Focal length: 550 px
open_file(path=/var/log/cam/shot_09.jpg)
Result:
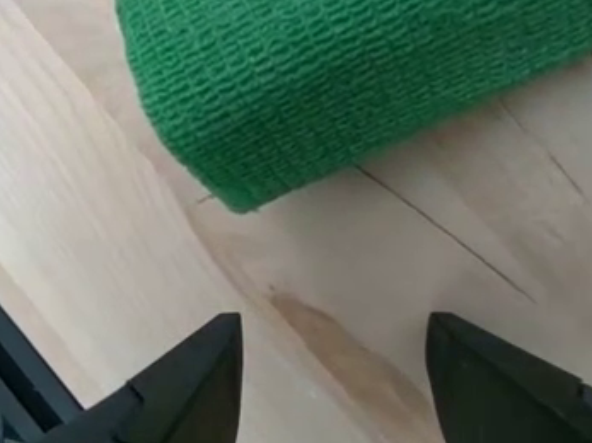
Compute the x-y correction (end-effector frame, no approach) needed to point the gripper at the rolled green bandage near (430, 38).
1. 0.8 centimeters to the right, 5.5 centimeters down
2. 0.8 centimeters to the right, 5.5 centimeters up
2.
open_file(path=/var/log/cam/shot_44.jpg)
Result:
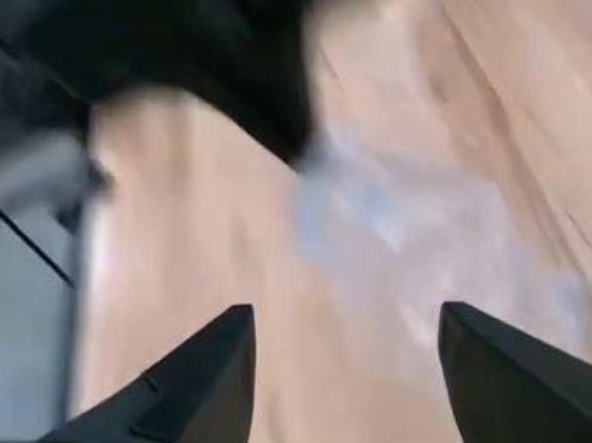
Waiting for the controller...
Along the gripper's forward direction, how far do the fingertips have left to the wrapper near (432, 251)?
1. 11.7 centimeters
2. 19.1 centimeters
2.
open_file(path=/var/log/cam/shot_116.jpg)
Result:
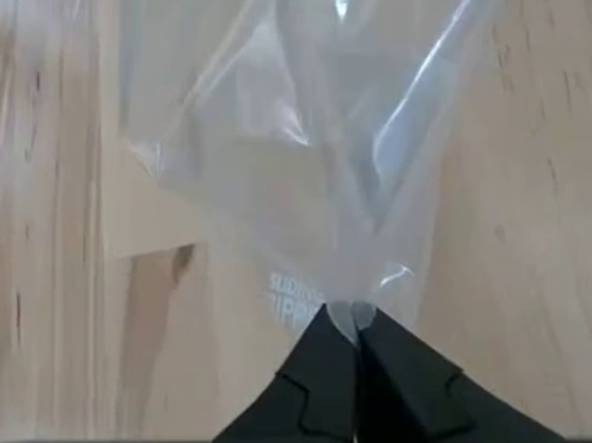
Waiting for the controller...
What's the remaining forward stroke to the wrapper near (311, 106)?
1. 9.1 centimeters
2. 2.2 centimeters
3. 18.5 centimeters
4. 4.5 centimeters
1.
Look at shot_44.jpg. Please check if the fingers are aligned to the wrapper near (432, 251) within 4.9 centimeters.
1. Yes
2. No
2.
